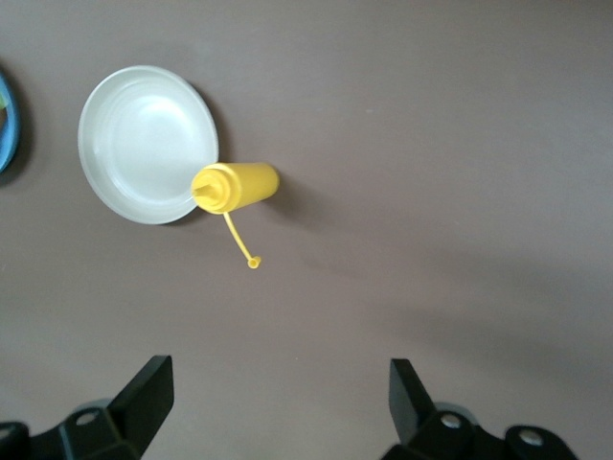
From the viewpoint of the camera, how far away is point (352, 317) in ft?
1.618

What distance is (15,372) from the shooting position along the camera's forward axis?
63.5 centimetres

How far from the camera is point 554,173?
0.411m

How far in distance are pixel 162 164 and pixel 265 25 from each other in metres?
0.220

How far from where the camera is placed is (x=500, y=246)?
1.437 ft

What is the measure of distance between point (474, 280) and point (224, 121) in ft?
1.217

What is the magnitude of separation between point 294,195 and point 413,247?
16.2cm

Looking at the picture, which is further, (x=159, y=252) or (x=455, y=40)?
(x=159, y=252)

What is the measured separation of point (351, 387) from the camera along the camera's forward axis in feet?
1.688

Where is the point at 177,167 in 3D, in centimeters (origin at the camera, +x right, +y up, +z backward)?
(-17.4, 8.5, -49.2)

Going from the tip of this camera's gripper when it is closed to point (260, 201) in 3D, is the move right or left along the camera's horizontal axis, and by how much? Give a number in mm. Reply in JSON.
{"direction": "left", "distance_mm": 53}

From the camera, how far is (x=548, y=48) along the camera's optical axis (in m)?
0.388

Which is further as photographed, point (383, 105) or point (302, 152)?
point (302, 152)

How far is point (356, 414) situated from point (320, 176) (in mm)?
336

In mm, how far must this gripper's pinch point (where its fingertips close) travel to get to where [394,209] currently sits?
324

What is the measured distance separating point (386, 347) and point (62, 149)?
1.753 feet

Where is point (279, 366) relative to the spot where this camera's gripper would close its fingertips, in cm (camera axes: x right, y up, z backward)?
(-3.2, -13.4, -36.7)

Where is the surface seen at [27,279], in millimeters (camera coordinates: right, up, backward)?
(-453, -77, -590)

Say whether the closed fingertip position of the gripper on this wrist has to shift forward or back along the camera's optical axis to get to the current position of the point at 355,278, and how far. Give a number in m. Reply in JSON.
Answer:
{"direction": "forward", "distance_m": 0.317}

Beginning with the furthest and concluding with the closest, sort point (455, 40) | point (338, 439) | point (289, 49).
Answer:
1. point (338, 439)
2. point (289, 49)
3. point (455, 40)

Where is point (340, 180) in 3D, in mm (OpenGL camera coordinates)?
(39, 63, -459)

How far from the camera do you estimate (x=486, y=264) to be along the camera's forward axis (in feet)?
1.462

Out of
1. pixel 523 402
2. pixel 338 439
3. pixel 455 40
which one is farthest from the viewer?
pixel 338 439

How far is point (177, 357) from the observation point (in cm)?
56.3

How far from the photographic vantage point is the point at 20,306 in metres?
0.604

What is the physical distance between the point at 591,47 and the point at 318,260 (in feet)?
1.235

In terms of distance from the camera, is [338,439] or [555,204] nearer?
[555,204]
